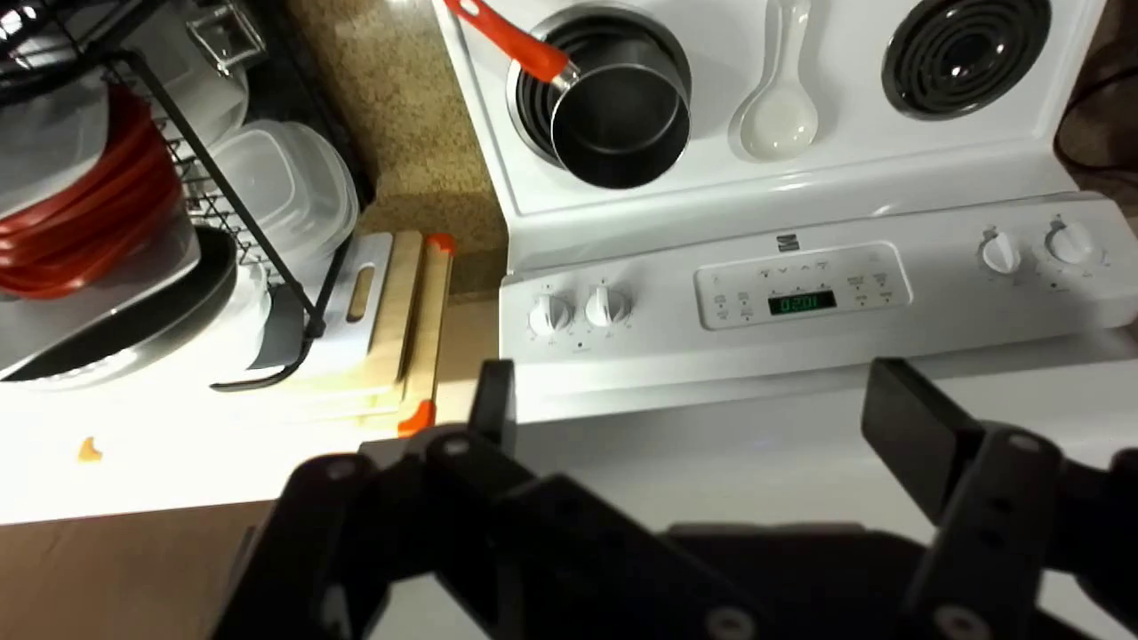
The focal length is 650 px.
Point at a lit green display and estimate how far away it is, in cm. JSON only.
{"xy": [802, 301], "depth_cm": 83.7}
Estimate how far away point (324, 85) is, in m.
0.90
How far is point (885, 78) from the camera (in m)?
0.88
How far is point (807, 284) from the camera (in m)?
0.85
